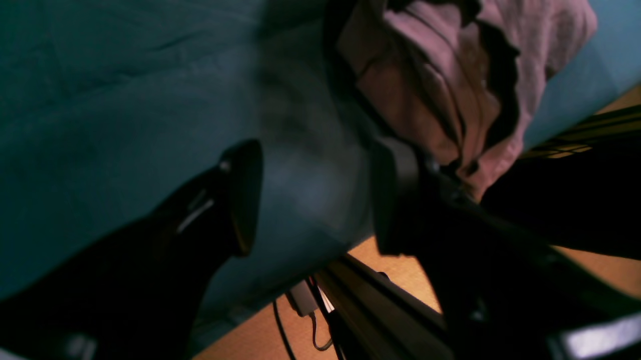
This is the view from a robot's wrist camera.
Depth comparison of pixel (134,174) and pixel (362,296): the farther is pixel (362,296).
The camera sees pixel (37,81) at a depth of 16.6 centimeters.
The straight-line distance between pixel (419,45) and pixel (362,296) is 23.0 centimeters.
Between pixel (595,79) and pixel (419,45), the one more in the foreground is pixel (419,45).
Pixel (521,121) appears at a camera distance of 19.5 centimeters.
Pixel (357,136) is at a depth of 21.0 centimeters.
